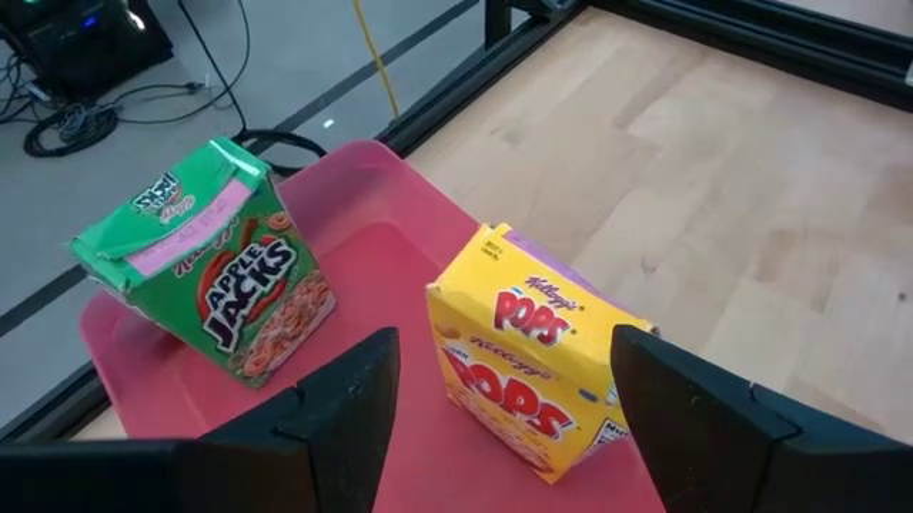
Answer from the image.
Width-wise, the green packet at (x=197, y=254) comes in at 0.072 m.
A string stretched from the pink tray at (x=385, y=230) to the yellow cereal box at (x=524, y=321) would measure 0.197 m.
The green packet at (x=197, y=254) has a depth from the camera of 0.191 m.
